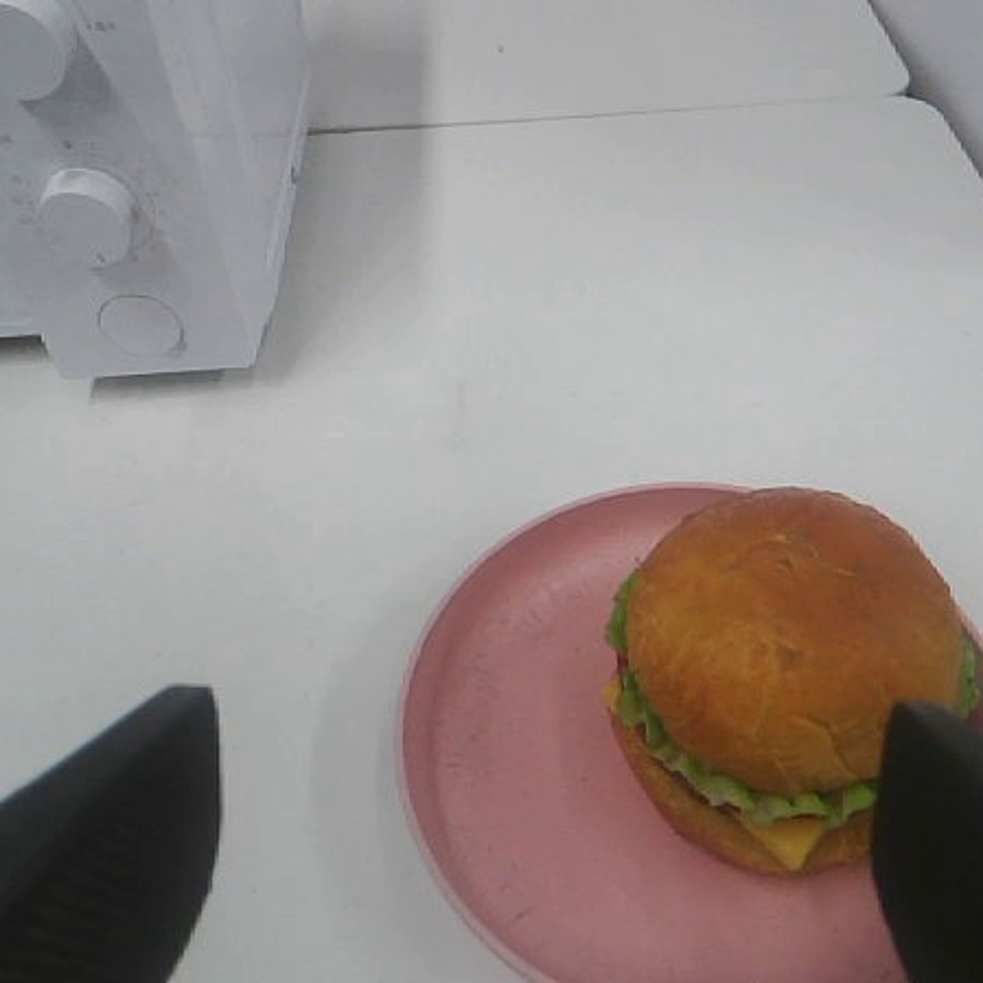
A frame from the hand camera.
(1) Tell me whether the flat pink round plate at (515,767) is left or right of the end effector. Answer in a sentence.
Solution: In this image, the flat pink round plate at (515,767) sits on the gripper's left.
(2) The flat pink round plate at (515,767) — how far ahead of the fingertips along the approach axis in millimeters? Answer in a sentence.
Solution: To be level with the flat pink round plate at (515,767), the gripper must still advance 228 mm.
